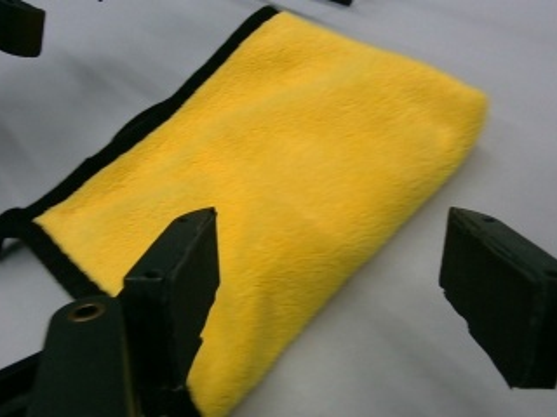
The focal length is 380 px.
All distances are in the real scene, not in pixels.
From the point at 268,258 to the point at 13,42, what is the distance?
15.3 centimetres

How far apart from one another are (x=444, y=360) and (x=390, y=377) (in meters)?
0.021

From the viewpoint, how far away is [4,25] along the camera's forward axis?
0.173m

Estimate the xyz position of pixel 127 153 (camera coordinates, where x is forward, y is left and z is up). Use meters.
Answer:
(0.210, 0.082, 0.030)

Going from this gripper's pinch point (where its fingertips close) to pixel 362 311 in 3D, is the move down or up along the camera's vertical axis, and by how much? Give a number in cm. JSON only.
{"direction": "down", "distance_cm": 3.5}

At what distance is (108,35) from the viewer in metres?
0.331

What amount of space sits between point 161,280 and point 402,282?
0.114 m

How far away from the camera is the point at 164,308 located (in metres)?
0.068

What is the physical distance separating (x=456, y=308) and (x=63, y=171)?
0.770ft

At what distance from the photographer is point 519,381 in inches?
2.73

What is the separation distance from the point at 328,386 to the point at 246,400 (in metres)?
0.031

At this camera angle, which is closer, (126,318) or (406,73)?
(126,318)

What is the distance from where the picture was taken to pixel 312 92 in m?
0.192

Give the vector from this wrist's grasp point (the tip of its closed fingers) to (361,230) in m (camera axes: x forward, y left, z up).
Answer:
(0.040, -0.019, -0.002)

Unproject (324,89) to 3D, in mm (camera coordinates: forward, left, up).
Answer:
(190, -24, 60)

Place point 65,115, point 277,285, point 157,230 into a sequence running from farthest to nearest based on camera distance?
point 65,115, point 157,230, point 277,285

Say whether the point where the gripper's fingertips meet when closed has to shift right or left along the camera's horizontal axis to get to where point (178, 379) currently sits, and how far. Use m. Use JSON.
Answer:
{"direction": "left", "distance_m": 0.033}

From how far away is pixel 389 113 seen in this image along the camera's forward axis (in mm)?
173

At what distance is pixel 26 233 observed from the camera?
195 millimetres

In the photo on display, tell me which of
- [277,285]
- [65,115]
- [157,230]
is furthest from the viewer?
[65,115]

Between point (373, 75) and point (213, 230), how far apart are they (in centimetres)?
12.8

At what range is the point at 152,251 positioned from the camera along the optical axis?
0.260ft

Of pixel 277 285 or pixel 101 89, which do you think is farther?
pixel 101 89

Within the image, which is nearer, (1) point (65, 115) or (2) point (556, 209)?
(2) point (556, 209)

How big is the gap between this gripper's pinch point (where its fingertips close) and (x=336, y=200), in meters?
0.049

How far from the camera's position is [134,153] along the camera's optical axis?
0.209 meters

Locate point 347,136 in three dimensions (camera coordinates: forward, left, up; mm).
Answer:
(174, -32, 33)
